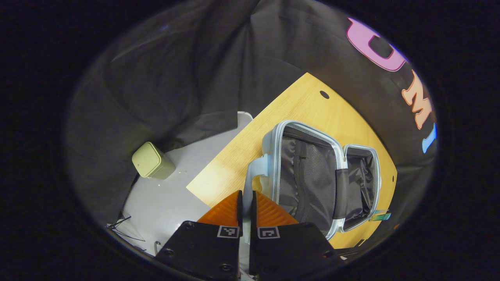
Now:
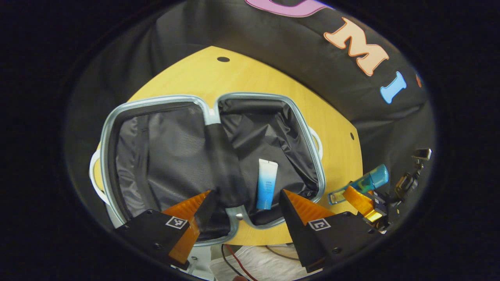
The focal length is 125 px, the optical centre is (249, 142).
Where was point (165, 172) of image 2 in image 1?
[312, 197]
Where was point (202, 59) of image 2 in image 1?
[310, 90]
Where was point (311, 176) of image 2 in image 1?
[369, 205]
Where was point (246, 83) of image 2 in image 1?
[345, 126]
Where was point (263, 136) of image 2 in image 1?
[354, 176]
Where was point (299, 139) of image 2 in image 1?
[372, 181]
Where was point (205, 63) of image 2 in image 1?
[313, 96]
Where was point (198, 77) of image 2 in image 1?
[315, 112]
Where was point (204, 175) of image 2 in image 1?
[332, 200]
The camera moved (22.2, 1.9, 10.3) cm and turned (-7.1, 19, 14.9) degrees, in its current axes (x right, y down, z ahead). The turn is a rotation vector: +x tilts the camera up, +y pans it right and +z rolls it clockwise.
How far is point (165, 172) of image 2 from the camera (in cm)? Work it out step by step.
Same point in image 1: (312, 197)
Lens distortion: too large to triangulate
Depth ≈ 17.0 cm
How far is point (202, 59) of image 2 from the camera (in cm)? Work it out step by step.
Same point in image 1: (310, 90)
Lens distortion: too large to triangulate
Depth ≈ 37.5 cm
